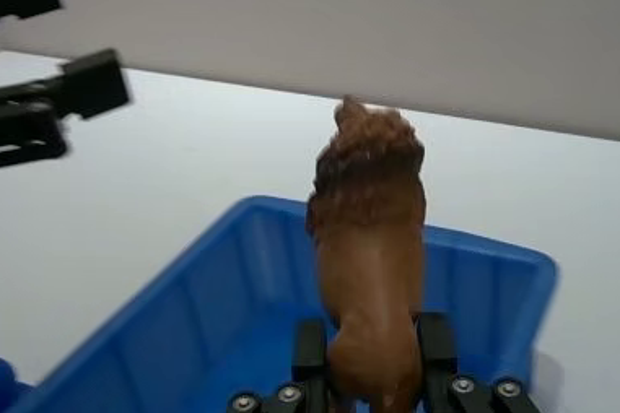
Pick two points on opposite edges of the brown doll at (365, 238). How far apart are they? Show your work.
Actual span ≈ 7.4 cm
Endpoints: (362, 400), (368, 106)
Span in the image = √((368 - 362)² + (400 - 106)²) = 294 px
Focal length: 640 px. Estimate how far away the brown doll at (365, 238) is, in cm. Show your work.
Depth = focal length × actual span / span in the image = 640 × 7.4 / 294 = 16.1 cm
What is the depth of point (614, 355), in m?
0.34
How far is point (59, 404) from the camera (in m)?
0.26
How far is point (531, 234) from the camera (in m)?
0.43
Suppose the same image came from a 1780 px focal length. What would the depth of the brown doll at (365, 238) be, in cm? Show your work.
Depth = focal length × actual span / span in the image = 1780 × 7.4 / 294 = 44.8 cm
